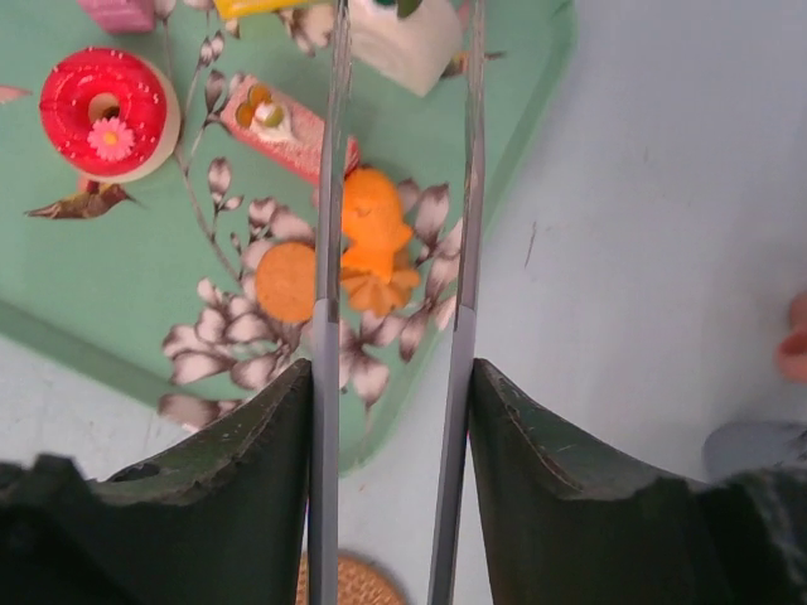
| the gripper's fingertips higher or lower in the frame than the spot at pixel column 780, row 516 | higher |
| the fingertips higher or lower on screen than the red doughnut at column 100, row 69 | lower |
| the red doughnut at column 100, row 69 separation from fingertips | 23 cm |
